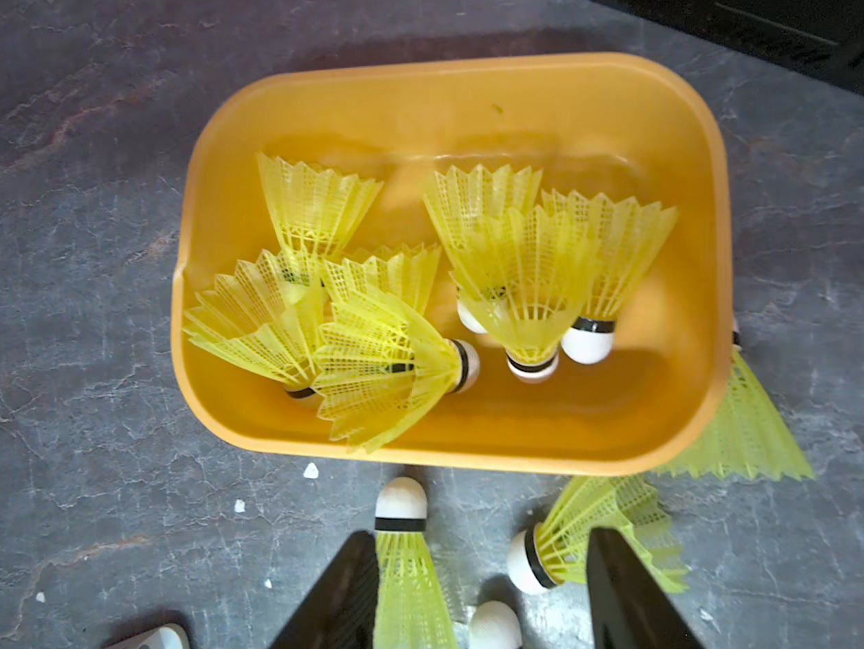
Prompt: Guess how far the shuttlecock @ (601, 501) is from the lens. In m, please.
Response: 0.197m

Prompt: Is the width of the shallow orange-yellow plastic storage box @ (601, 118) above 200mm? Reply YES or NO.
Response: NO

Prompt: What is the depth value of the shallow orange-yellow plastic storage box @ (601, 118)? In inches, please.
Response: 9.1in

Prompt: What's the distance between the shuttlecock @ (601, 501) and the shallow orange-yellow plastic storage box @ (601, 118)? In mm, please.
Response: 167mm

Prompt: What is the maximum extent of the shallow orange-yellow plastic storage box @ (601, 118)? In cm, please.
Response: 24.5cm

